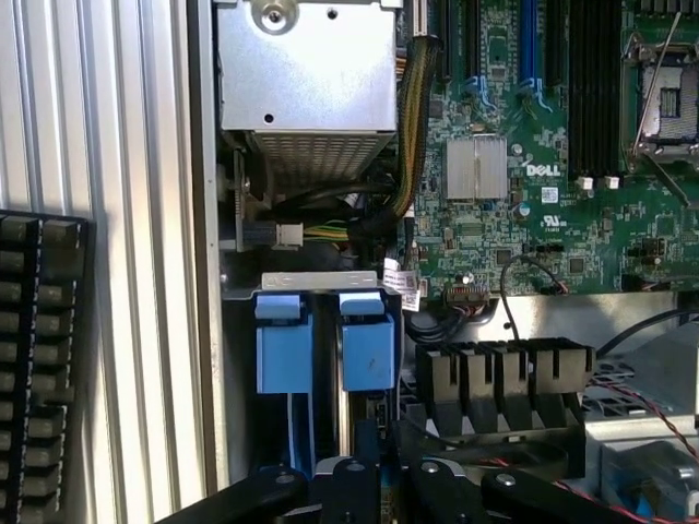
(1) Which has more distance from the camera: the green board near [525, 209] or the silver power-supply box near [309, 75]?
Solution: the green board
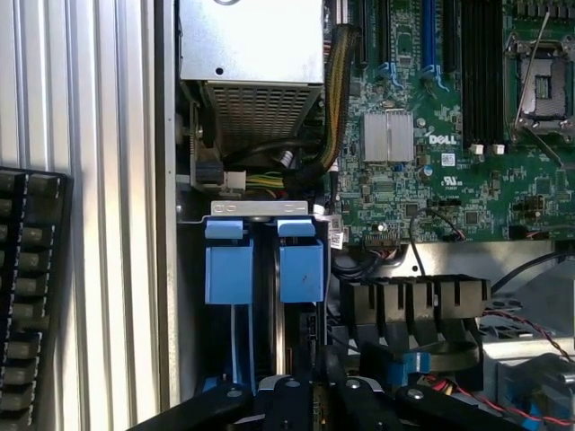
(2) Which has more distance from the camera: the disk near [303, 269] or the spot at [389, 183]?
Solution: the spot at [389, 183]
